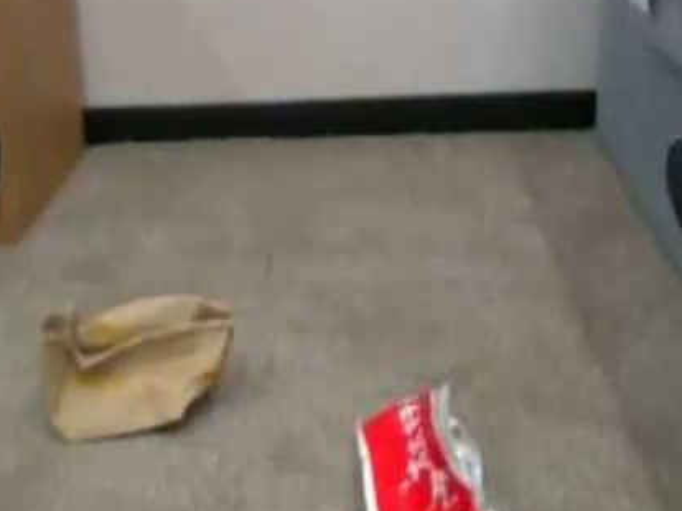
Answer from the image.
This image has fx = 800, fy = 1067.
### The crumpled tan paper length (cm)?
It's about 16.7 centimetres long.

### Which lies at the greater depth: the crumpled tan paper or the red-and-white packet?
The crumpled tan paper is the more distant one.

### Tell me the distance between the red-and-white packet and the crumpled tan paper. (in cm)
I'd say 28.6 centimetres.

